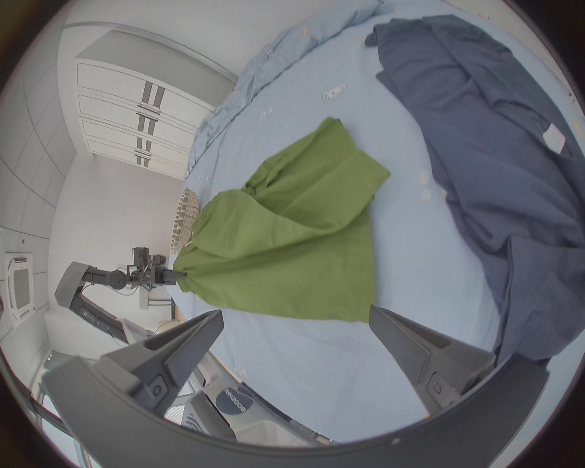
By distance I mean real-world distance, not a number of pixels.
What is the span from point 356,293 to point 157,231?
3217mm

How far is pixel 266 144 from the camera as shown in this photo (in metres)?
0.334

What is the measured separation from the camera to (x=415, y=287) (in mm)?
115

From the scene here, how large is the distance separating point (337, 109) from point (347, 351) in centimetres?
34.2

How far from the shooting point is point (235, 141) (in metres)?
0.489

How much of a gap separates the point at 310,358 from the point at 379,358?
0.088m

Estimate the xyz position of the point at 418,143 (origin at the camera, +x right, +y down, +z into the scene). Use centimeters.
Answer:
(14.0, -10.0, 12.8)

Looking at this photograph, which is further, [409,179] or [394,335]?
[409,179]

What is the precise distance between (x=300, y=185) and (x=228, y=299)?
0.227 meters

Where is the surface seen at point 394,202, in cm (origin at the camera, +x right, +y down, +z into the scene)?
(10.5, -3.3, 14.2)

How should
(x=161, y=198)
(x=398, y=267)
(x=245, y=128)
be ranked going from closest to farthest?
(x=398, y=267), (x=245, y=128), (x=161, y=198)

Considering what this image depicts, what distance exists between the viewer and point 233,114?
1.902ft

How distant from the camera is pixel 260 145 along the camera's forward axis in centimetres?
35.2

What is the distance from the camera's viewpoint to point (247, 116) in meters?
0.480

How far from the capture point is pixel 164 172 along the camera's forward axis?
6.029 ft

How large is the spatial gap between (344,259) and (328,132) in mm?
171

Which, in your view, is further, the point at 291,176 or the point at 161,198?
the point at 161,198

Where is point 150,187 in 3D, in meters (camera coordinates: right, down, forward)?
(-2.210, -0.737, 1.892)

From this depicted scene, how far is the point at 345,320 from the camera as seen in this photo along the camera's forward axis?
14.6 cm

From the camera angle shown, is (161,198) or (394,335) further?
(161,198)

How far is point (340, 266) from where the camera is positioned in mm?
154

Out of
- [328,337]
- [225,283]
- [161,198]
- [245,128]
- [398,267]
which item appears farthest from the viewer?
[161,198]

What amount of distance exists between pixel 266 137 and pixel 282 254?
30.0 cm
